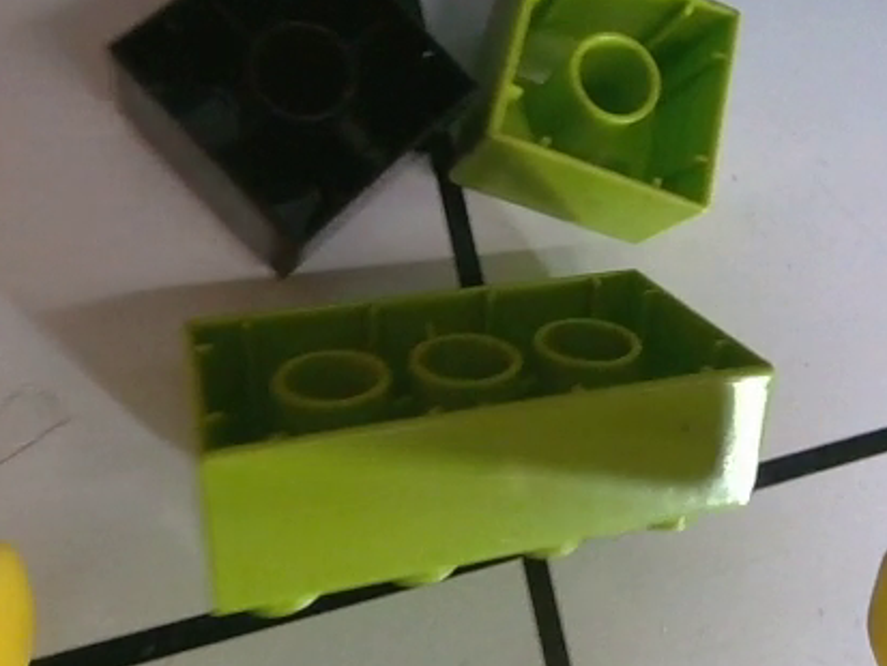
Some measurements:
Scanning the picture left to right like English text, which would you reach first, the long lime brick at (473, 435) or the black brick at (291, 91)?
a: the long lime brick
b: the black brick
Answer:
b: the black brick
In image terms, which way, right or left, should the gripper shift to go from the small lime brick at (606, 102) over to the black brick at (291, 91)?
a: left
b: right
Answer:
a: left
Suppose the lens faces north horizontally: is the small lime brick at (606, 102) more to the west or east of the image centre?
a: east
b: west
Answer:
a: east
